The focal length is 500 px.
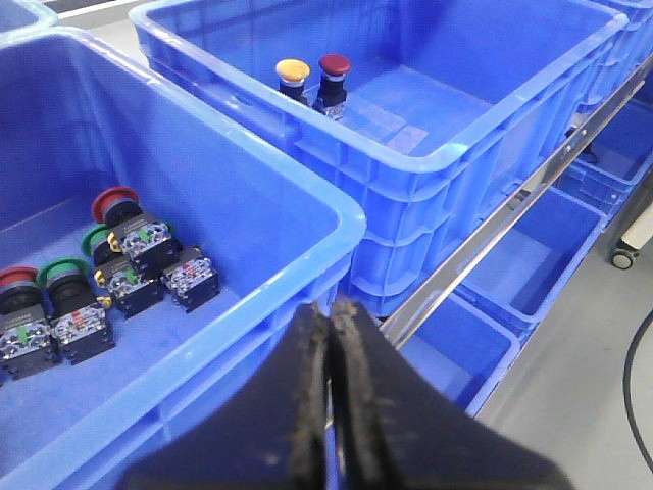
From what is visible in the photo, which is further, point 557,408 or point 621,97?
point 557,408

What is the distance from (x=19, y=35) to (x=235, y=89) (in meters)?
0.17

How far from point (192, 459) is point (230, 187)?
0.983 feet

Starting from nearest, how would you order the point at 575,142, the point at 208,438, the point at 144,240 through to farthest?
the point at 208,438, the point at 144,240, the point at 575,142

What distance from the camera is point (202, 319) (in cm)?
40.5

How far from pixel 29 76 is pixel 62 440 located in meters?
0.33

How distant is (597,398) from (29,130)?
4.452 ft

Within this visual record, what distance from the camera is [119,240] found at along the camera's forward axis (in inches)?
15.12

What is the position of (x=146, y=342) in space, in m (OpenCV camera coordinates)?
(-0.139, 0.092, 0.387)

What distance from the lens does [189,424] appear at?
232 millimetres

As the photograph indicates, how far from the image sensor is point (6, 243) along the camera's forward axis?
44.0 centimetres

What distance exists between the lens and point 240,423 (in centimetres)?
7.2

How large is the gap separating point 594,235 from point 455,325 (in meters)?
0.42

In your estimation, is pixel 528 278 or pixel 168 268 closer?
pixel 168 268

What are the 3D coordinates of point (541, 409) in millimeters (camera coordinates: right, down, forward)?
(526, 461, 1241)

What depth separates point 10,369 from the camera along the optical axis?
348mm

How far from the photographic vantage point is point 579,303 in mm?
1505

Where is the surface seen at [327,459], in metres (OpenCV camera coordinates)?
(0.000, 0.039, 0.082)

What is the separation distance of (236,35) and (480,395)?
656 mm

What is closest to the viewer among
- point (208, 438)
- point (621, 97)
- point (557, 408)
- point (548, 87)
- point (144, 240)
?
point (208, 438)

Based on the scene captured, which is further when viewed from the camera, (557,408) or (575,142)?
(557,408)

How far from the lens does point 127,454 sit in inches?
7.97

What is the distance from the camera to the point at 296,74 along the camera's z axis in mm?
569
